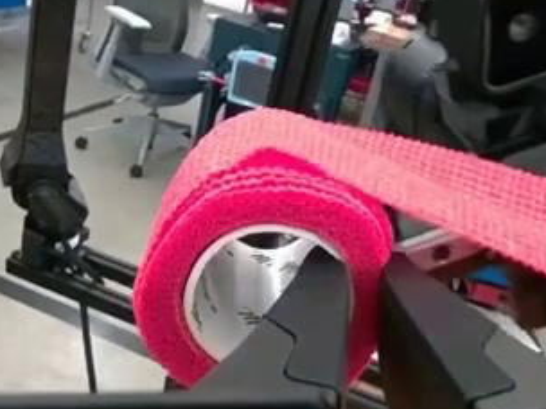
Q: what is distance of pixel (284, 223) to the camera
Reply in plain English.
A: That's 9.4 cm.
Q: what is distance of pixel (352, 140) to the camera
Reply in plain English.
A: That's 10.9 cm.
Q: what is distance of pixel (105, 334) to the camera
Reply in plain English.
A: That's 183.2 cm.
